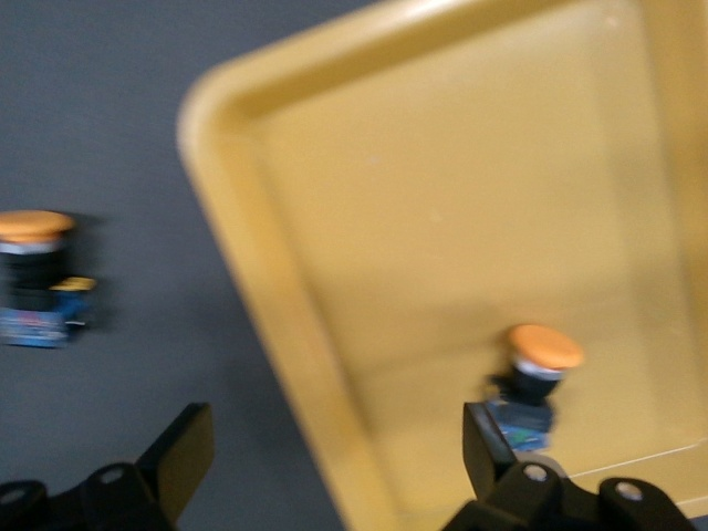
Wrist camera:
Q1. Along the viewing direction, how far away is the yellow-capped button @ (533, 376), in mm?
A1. About 243 millimeters.

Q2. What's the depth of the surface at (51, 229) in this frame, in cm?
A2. About 24.3 centimeters.

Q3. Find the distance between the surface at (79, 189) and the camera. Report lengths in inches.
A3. About 10.0 inches.

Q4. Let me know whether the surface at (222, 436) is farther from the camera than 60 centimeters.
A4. No.

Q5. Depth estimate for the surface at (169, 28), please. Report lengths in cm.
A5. About 22.9 centimeters.

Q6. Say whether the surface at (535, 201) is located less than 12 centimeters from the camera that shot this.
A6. No.

